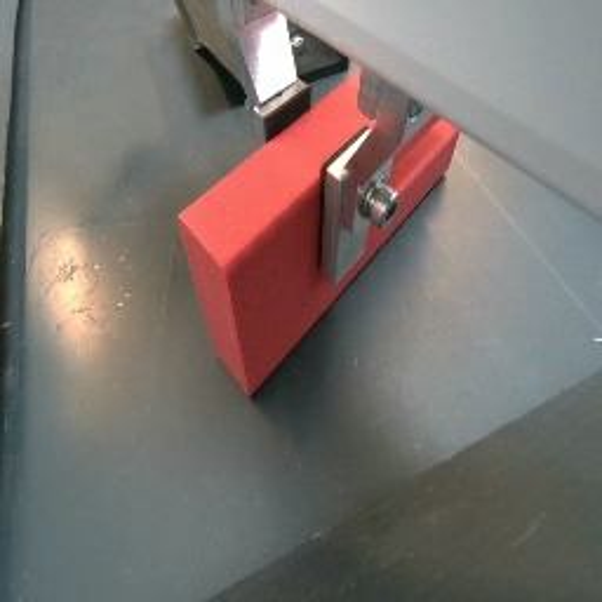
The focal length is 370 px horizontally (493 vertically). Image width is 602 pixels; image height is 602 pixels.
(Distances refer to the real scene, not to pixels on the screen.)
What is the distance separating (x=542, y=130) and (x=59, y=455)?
0.562 ft

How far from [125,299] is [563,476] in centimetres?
17.9

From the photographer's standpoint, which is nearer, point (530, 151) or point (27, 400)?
point (530, 151)

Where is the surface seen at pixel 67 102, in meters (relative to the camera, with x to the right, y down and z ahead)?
(-0.161, -0.106, 0.257)

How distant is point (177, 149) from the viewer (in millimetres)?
229

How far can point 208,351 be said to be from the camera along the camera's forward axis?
16.3 cm

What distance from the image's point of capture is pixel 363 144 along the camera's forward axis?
0.117 m

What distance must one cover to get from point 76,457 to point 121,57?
0.241 meters

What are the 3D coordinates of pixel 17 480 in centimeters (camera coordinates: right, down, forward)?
(-10.6, 5.2, 14.0)

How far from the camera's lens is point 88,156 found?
22.9 cm

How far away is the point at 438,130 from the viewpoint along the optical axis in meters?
0.187

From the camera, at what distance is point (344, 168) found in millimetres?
115

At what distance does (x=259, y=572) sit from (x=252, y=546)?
12 mm

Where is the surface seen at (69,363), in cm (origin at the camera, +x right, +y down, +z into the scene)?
(-10.0, 2.1, 16.2)

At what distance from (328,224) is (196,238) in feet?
0.149

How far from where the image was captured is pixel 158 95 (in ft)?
0.844

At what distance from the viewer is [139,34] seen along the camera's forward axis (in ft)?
0.984

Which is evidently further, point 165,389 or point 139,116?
point 139,116

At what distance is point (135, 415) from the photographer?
0.494 feet

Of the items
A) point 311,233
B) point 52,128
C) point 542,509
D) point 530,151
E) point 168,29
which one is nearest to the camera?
point 530,151

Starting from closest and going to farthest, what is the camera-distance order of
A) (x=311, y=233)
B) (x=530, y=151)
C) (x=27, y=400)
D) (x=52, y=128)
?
1. (x=530, y=151)
2. (x=311, y=233)
3. (x=27, y=400)
4. (x=52, y=128)

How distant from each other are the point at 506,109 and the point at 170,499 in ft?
0.446

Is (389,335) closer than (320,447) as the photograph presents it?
No
